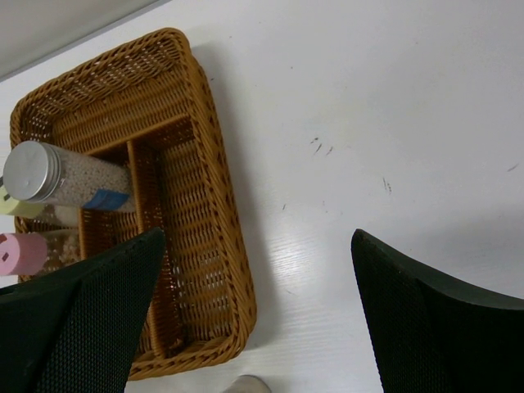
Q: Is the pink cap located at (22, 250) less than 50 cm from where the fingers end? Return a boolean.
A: true
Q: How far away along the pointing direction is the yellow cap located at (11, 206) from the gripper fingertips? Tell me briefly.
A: 13.2 cm from the fingertips.
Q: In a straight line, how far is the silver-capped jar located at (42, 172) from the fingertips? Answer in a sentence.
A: The fingertips are 25.0 cm from the silver-capped jar located at (42, 172).
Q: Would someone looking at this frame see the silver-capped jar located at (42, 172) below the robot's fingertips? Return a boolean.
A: False.
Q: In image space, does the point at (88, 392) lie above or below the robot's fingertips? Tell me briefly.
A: In the picture, the point at (88, 392) is below the robot's fingertips.
